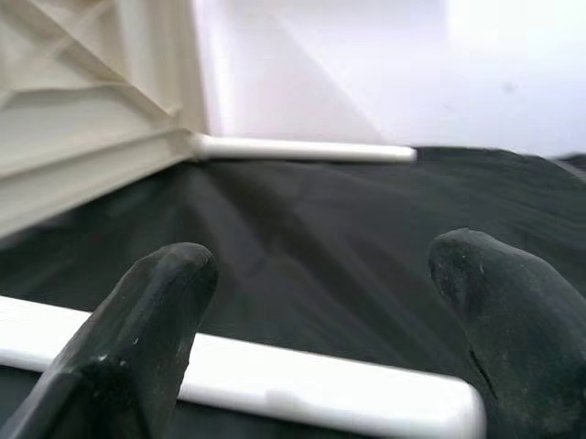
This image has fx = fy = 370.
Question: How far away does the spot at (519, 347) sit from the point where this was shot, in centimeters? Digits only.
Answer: 6.8

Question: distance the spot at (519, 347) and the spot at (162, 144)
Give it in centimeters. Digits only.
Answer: 57.6

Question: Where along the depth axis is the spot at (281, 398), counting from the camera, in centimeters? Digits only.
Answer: 17.8

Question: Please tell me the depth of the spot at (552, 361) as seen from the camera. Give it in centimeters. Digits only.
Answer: 6.0

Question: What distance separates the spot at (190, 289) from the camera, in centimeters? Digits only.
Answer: 8.2

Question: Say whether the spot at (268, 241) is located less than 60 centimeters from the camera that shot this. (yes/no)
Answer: Yes.

